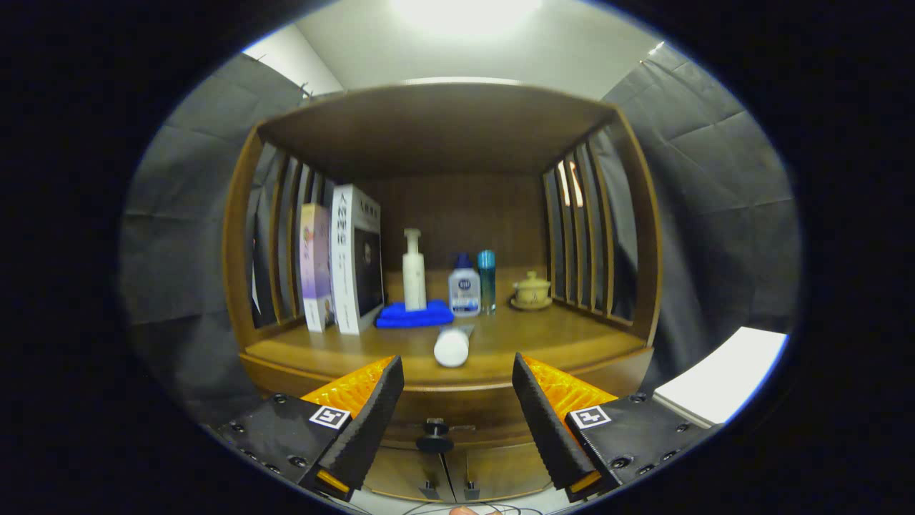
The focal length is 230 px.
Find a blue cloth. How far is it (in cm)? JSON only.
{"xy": [437, 315], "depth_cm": 35.8}
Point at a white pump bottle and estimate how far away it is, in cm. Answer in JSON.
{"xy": [414, 267], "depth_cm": 42.3}
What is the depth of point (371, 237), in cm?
42.7
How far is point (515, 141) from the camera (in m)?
0.371
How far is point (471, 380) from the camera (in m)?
0.186
